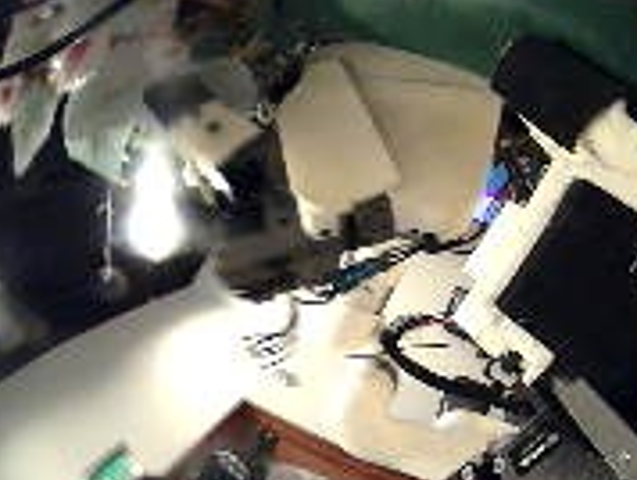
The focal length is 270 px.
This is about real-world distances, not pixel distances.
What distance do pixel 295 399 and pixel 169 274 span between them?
2161 millimetres

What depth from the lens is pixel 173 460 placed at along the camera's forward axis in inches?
46.20

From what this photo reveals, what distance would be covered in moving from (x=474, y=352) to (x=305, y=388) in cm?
136.0

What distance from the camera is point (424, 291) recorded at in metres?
2.240

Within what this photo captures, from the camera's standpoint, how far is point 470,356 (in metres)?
1.757

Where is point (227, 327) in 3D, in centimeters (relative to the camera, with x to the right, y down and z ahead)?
(-85.5, 75.3, 238.5)

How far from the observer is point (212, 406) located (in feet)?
5.208

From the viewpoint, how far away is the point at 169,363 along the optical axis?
1918mm

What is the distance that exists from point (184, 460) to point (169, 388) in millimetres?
602

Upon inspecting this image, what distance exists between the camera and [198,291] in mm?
2921

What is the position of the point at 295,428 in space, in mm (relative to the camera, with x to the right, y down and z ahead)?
(-211, 1171, 1489)

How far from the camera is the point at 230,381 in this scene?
5.956ft

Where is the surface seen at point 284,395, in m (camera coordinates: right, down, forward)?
(-0.288, 1.066, 1.727)

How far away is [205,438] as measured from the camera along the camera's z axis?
1.333m

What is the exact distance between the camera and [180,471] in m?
1.126
